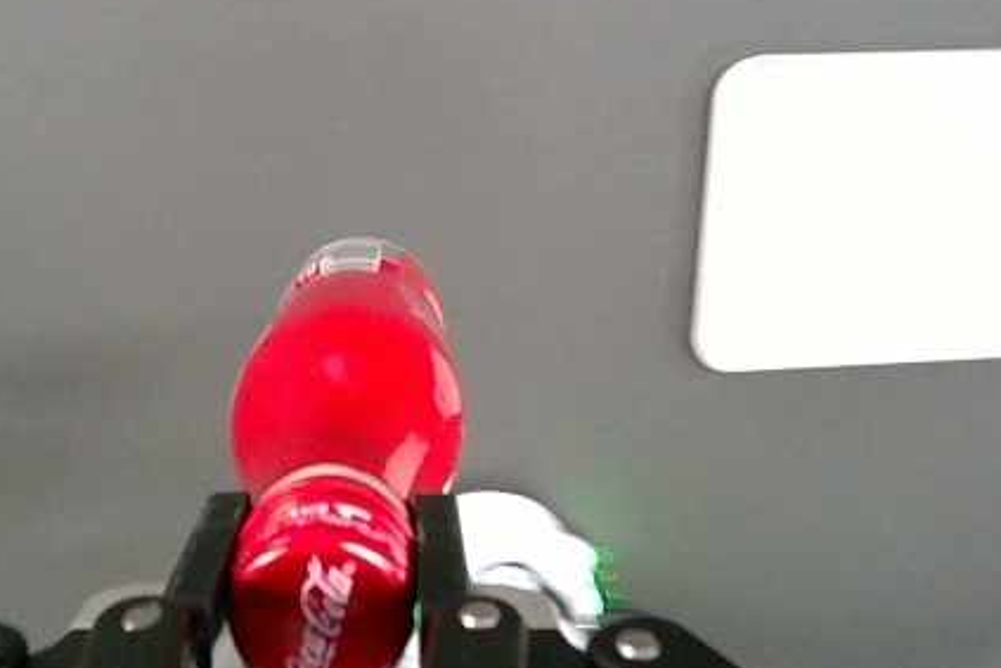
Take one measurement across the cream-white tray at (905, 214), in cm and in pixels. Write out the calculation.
True size ≈ 27.1 cm
Edge pixels: (903, 53), (912, 364)
Size in the image = sqrt((912 - 903)^2 + (364 - 53)^2) = 311 px
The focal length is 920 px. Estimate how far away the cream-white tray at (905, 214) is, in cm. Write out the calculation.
Depth = focal length * true size / size in the image = 920 * 27.1 / 311 = 80.2 cm
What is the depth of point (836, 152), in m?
0.731
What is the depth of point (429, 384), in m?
0.187
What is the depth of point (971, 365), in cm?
80.0
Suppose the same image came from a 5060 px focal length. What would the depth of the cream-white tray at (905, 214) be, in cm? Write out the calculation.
Depth = focal length * true size / size in the image = 5060 * 27.1 / 311 = 440.9 cm
